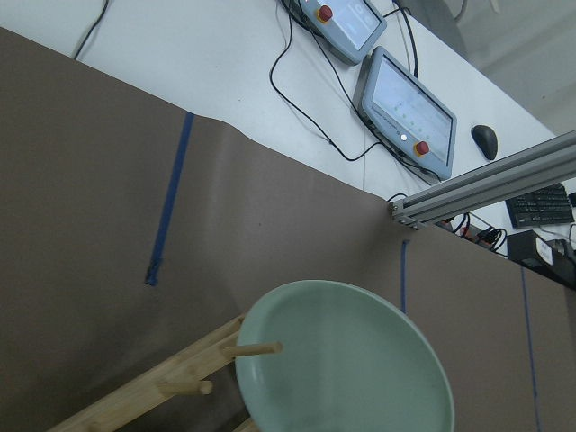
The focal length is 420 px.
From where the camera stands, is the point at (558, 226) or the point at (570, 351) closer?
point at (570, 351)
Compute the depth of the point at (250, 389) in camera coordinates. [m] Round it. Leave out the unit.
0.38
How far away from the viewer does the point at (183, 378) sit? [m] Round it. Leave out the unit.
0.35
Which is the more faraway one, the point at (531, 294) or the point at (49, 238)?
point at (531, 294)
camera to the point at (3, 250) distance pls
[m] Round it. Leave out the unit.
0.37
